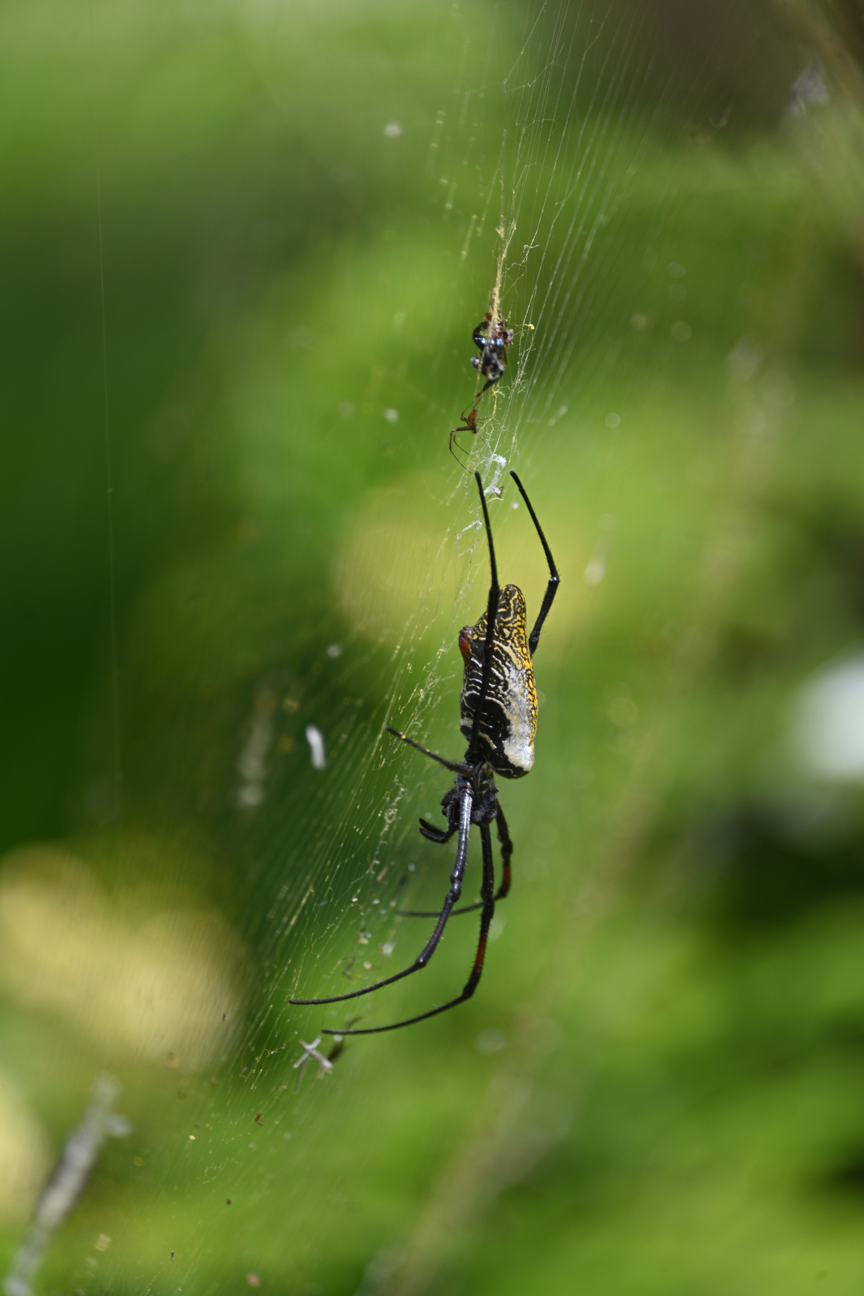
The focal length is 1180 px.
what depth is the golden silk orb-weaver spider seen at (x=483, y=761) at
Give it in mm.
About 195 millimeters.

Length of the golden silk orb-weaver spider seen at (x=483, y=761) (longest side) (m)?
About 0.090 meters.

